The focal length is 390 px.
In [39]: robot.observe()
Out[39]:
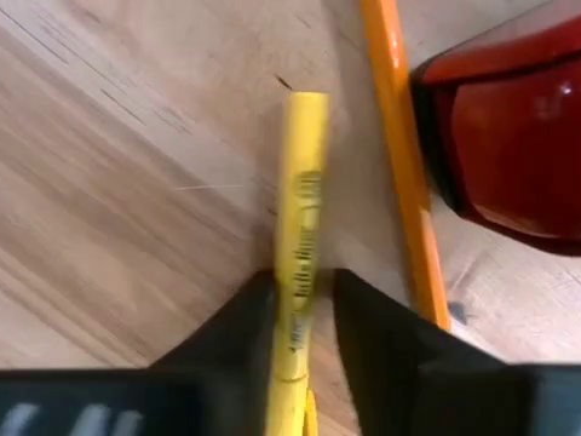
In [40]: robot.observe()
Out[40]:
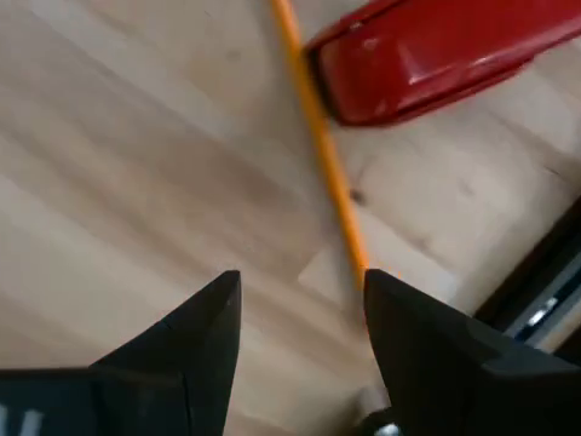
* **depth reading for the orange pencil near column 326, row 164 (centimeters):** 17.4
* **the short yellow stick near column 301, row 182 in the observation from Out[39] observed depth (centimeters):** 8.7
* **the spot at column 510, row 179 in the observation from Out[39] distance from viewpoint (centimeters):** 6.7
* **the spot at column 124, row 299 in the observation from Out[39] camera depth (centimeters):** 10.4
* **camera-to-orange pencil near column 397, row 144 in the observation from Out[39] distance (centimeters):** 9.0
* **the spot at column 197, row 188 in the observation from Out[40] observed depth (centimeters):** 17.0
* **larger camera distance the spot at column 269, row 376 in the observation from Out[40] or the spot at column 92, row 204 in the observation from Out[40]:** spot at column 269, row 376 in the observation from Out[40]
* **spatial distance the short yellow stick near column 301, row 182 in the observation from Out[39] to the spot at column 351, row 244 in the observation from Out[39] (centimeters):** 2.4
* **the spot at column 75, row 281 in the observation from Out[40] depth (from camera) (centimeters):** 17.4
